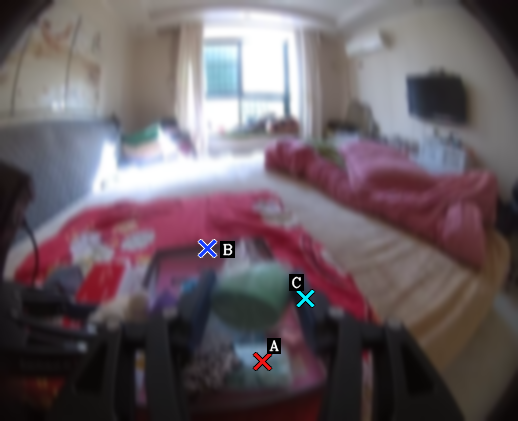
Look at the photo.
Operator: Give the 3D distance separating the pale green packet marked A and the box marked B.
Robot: Roughly 26.0 cm.
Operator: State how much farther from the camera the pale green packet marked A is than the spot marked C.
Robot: Roughly 7.8 cm.
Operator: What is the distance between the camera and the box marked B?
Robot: Roughly 39.0 cm.
